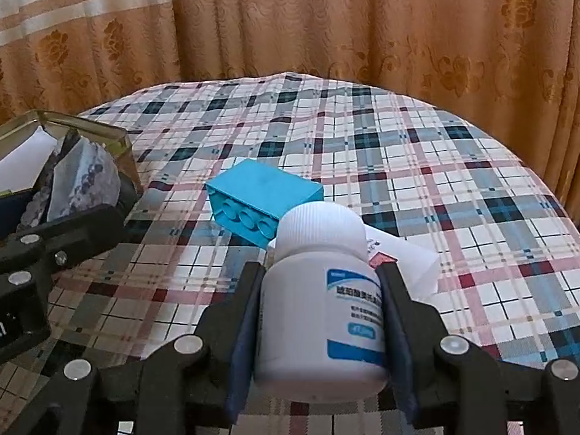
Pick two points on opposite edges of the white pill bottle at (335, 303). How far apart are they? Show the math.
Physical span ≈ 3.2 cm
Opposite edges: (260, 297), (381, 307)
Span in pixels = sqrt((381 - 260)^2 + (307 - 297)^2) = 121 px
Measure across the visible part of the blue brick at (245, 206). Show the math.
Physical span ≈ 5.4 cm
Opposite edges: (222, 227), (287, 172)
Span in pixels = sqrt((287 - 222)^2 + (227 - 172)^2) = 85 px
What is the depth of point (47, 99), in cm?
66.2
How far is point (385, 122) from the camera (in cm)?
33.7
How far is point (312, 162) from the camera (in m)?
0.30
